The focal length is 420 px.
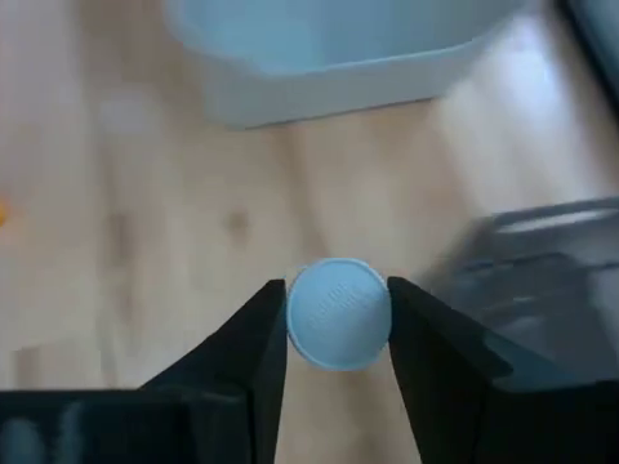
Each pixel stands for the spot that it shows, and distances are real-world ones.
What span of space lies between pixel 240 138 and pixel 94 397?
9.28 inches

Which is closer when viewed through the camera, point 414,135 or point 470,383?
point 470,383

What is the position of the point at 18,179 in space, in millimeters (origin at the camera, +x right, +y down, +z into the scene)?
(-165, -30, 234)

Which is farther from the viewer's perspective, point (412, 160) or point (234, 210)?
point (412, 160)

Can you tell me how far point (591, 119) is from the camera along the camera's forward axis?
11.69 inches

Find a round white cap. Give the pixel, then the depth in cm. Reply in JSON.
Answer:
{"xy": [337, 313], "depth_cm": 9.7}

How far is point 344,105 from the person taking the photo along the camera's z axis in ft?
0.857

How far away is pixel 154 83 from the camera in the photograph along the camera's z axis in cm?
26.1

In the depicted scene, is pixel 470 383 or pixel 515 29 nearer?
pixel 470 383

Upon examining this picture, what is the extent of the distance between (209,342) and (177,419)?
3.7 centimetres

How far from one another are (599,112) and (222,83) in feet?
0.871

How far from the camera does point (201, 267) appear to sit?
23.3cm

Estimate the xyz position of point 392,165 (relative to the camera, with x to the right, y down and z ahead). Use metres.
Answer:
(0.052, -0.042, 0.266)

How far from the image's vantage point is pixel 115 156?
24.5cm

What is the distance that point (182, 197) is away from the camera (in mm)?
243

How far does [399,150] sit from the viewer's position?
0.270 m

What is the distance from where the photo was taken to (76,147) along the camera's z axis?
0.243 metres

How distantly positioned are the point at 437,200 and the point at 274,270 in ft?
0.365
